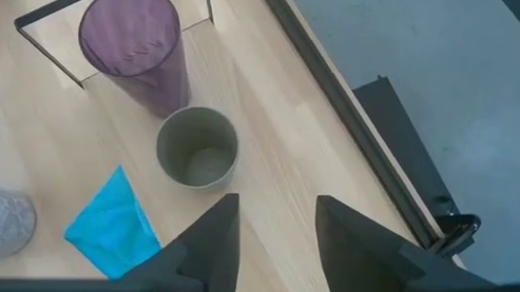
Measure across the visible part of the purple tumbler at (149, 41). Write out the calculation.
Actual size ≈ 8.4 cm
Edge pixels: (116, 83), (175, 8)
Size in pixels = √((175 - 116)² + (83 - 8)²) = 95 px
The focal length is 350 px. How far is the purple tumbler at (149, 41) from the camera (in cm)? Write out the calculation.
Depth = focal length × actual size / size in pixels = 350 × 8.4 / 95 = 30.9 cm
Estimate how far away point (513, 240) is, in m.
1.23
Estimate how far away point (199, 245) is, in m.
0.07
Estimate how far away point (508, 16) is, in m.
1.44
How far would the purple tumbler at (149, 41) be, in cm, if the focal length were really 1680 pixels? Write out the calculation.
Depth = focal length × actual size / size in pixels = 1680 × 8.4 / 95 = 148.5 cm
